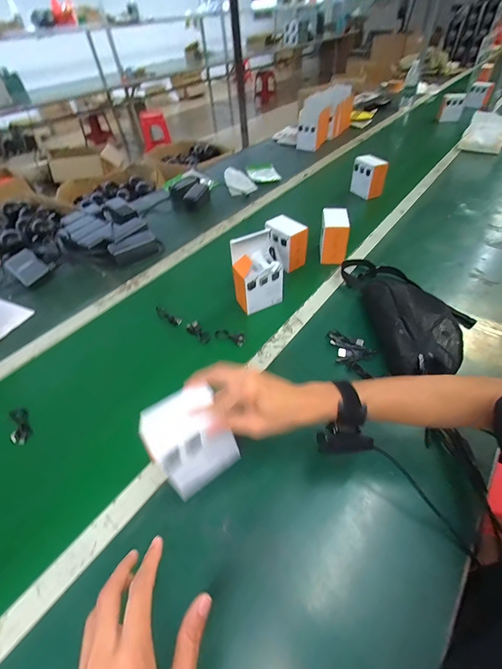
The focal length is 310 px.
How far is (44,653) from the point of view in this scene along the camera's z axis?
0.362 m

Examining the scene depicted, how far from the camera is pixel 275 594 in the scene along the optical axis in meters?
0.396

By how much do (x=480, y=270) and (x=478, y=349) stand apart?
10.40 inches

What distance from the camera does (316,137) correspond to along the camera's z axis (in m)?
1.464

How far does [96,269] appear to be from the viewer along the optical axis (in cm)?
89.0

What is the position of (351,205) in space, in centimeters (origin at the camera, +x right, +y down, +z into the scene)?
(42.4, -54.4, 131.8)

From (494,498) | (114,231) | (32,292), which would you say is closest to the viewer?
(494,498)

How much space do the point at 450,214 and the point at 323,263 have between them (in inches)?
18.17

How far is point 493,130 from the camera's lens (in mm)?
1232

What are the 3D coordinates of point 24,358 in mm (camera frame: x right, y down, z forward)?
(-499, 53, 688)

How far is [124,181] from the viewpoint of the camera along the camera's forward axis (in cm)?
211.6

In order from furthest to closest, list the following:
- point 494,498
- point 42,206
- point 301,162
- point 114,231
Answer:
point 42,206 > point 301,162 > point 114,231 > point 494,498

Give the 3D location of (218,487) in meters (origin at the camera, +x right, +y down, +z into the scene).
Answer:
(-0.049, 0.230, 0.469)

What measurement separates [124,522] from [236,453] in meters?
0.189

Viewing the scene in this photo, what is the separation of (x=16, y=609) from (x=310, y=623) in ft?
1.205

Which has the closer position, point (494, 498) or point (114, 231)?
point (494, 498)

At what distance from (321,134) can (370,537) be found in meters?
1.701

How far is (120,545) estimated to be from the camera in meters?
0.429

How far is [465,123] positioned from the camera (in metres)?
1.413

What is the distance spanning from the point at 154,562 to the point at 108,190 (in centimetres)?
217.1

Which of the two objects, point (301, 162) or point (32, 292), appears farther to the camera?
point (301, 162)

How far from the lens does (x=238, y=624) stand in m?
0.373

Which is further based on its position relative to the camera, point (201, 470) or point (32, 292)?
point (32, 292)
